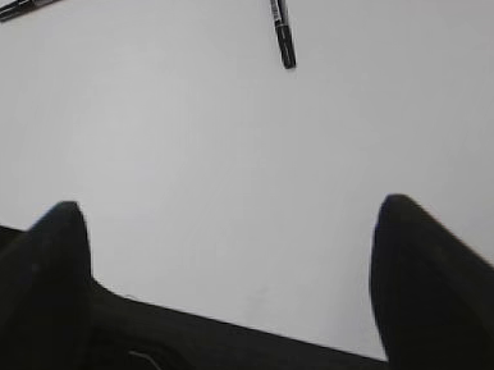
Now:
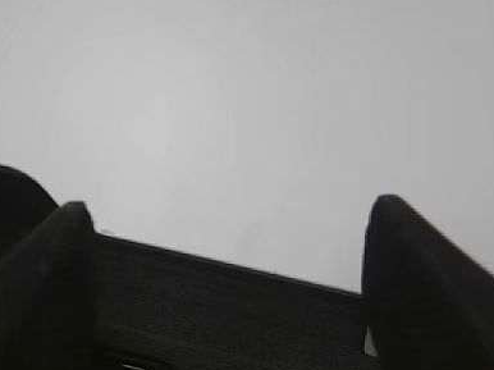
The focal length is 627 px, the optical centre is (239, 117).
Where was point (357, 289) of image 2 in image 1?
[351, 351]
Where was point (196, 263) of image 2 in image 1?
[209, 321]
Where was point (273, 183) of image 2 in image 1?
[277, 253]
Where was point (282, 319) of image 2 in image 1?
hidden
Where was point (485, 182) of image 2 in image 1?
hidden
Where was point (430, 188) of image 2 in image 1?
hidden
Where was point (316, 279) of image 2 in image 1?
[315, 342]
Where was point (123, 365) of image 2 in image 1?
[127, 351]
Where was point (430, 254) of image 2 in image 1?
on the gripper
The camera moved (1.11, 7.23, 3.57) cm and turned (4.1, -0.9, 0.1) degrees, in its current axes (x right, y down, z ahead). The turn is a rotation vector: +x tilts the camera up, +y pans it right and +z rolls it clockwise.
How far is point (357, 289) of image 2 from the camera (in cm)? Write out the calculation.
Match in image 1: (351, 351)
Lens distortion: small
Without the rotation = (351, 351) rotated by (-4.1, 0.9, -0.1) degrees = (365, 404)
Shift in y = 404 - 289 = 115 px
Pixels from centre = 404 - 117 = 287 px
Depth = (focal length · move down - pixels from centre · move ahead) / shift = (627 · 7.23 - 287 · 3.57) / 115 = (4533.21 - 1024.59) / 115 = 3508.62 / 115 = 30.5 cm
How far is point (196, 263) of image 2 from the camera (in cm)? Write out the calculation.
Match in image 1: (209, 321)
Lens distortion: small
Without the rotation = (209, 321) rotated by (-4.1, 0.9, -0.1) degrees = (219, 372)
Shift in y = 372 - 263 = 109 px
Pixels from centre = 372 - 117 = 255 px
Depth = (focal length · move down - pixels from centre · move ahead) / shift = (627 · 7.23 - 255 · 3.57) / 109 = (4533.21 - 910.35) / 109 = 3622.86 / 109 = 33.2 cm
